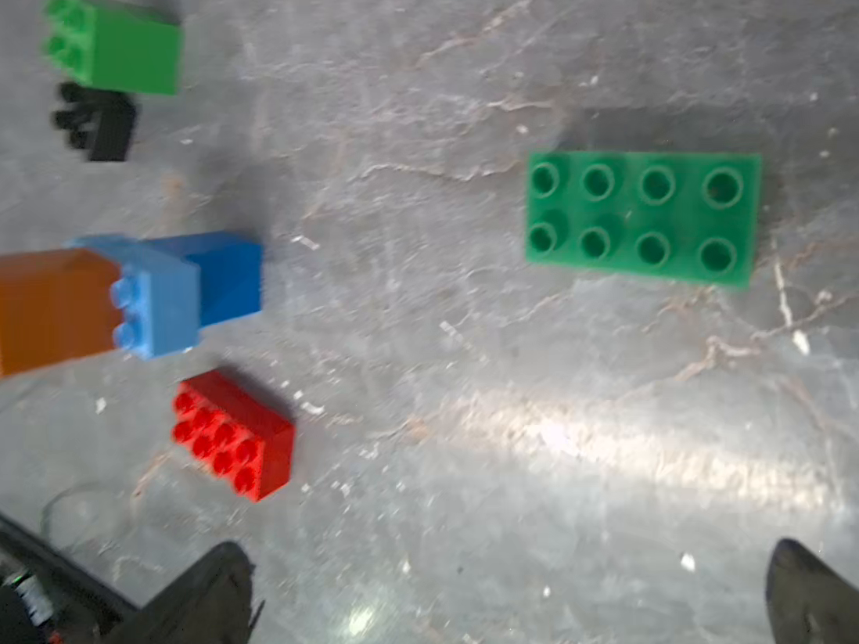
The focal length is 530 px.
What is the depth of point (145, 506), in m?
0.339
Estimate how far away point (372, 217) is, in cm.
21.4
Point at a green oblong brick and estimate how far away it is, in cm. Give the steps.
Pixel: (643, 219)
Edges: (526, 207), (758, 222)
Size in the image = √((758 - 526)² + (222 - 207)²) = 232 px
True size ≈ 6.4 cm
Depth = focal length × true size / size in the image = 530 × 6.4 / 232 = 14.6 cm
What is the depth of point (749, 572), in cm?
16.3
